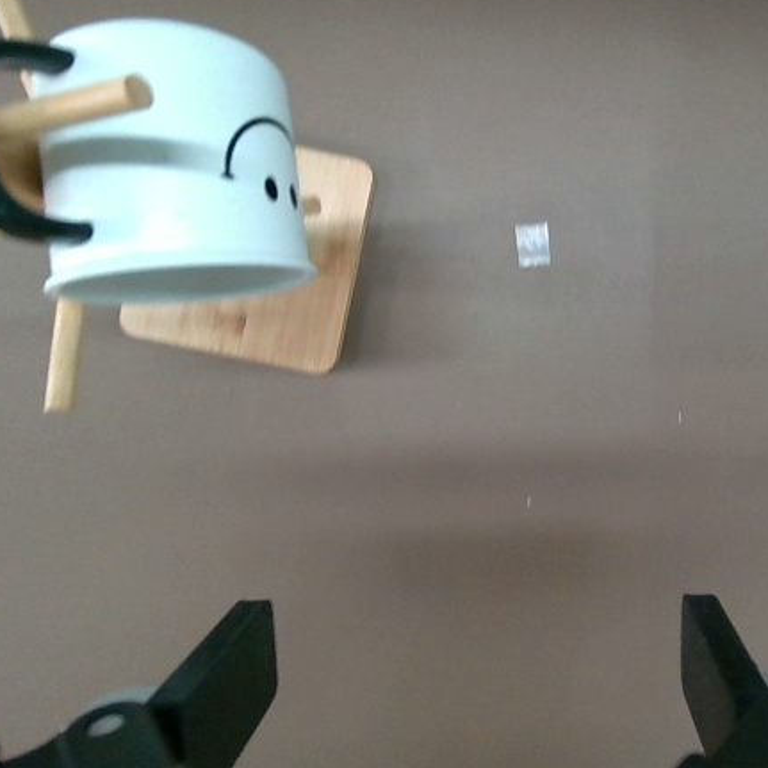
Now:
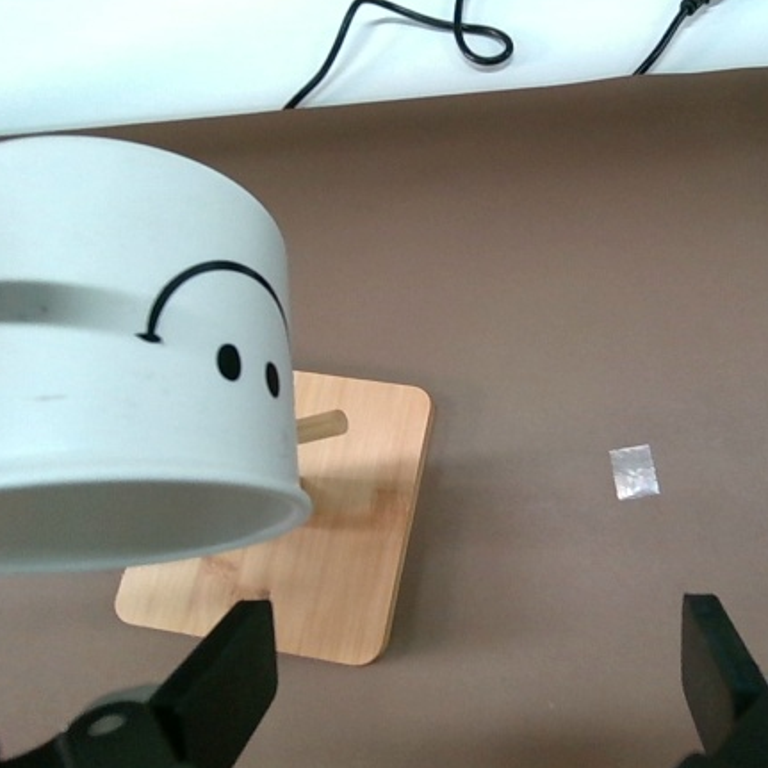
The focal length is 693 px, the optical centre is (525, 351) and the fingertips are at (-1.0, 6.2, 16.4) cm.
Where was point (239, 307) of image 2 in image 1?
[272, 150]
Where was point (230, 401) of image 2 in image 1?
[274, 214]
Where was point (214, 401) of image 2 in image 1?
[266, 215]
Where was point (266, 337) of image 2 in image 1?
[287, 168]
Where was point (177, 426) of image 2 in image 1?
[248, 231]
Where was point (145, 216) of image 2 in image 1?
[211, 88]
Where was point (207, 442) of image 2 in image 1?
[264, 240]
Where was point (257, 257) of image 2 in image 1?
[277, 109]
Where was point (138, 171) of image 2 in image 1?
[201, 51]
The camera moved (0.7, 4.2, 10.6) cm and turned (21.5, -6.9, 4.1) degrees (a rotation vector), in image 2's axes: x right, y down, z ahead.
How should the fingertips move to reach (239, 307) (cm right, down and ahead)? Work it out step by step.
Same point in image 1: (272, 150)
Lens distortion: small
With the camera's turn undone = (272, 150) rotated by (-21.5, 6.9, -4.1) degrees = (366, 432)
Shift in x = 366 - 239 = 127 px
Pixels from centre = 366 - 525 = -159 px
Depth = (focal length * move right - pixels from centre * move ahead) / shift = (693 * 0.7 - (-159) * 10.6) / 127 = (485.1 - (-1685.4)) / 127 = 2170.5 / 127 = 17.1 cm
Right of the camera = (x - centre x) * depth / focal length = (239 - 525) * 17.1 / 693 = -7.1 cm
Down from the camera = (y - centre y) * depth / focal length = (307 - 351) * 17.1 / 693 = -1.1 cm
Offset = (right, down, depth) - fingertips = (-7.1, -1.1, 17.1) - (-1.0, 6.2, 16.4) = (-6.1, -7.3, 0.7) cm
Is that point where the fingertips would close? no
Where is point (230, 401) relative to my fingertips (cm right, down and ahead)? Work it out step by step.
Same point in image 1: (274, 214)
Lens distortion: small
With the camera's turn undone = (274, 214) rotated by (-21.5, 6.9, -4.1) degrees = (366, 492)
Shift in x = 366 - 230 = 136 px
Pixels from centre = 366 - 525 = -159 px
Depth = (focal length * move right - pixels from centre * move ahead) / shift = (693 * 0.7 - (-159) * 10.6) / 136 = (485.1 - (-1685.4)) / 136 = 2170.5 / 136 = 16.0 cm
Right of the camera = (x - centre x) * depth / focal length = (230 - 525) * 16.0 / 693 = -6.8 cm
Down from the camera = (y - centre y) * depth / focal length = (401 - 351) * 16.0 / 693 = 1.2 cm
Offset = (right, down, depth) - fingertips = (-6.8, 1.2, 16.0) - (-1.0, 6.2, 16.4) = (-5.8, -5.0, -0.4) cm
Is that point where the fingertips would close? no
